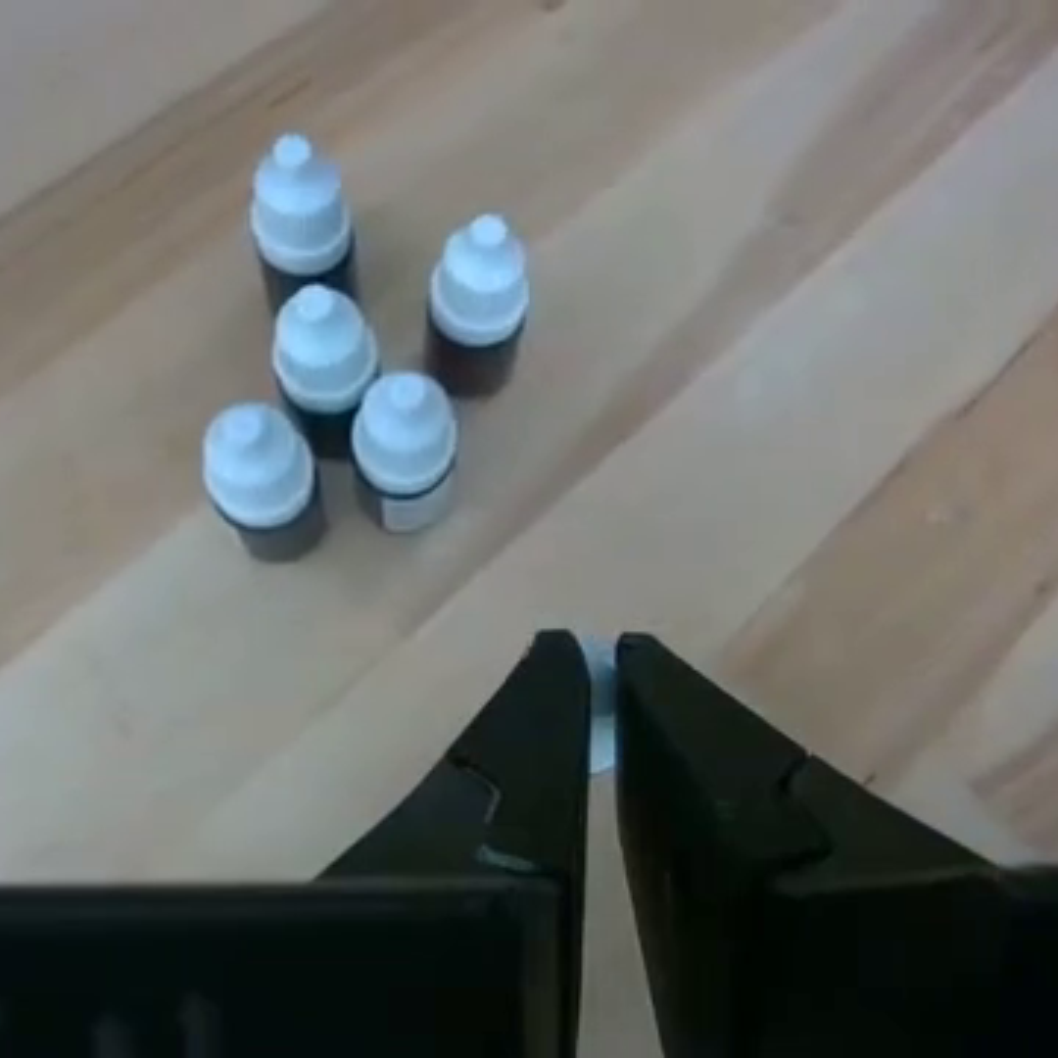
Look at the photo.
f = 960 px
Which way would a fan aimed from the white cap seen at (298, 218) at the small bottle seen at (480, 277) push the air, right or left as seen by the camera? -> Right
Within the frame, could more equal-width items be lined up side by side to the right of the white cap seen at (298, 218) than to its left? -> Yes
